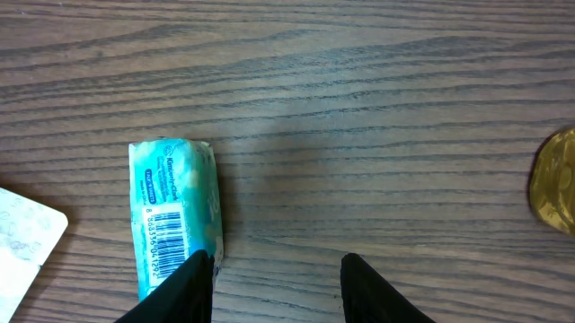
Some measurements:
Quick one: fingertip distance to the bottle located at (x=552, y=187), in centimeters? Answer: Estimated at 15 centimeters.
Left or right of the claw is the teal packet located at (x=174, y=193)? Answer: Left, judging by the image.
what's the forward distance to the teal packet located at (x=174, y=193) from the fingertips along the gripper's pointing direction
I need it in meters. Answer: Close to 0.03 meters.
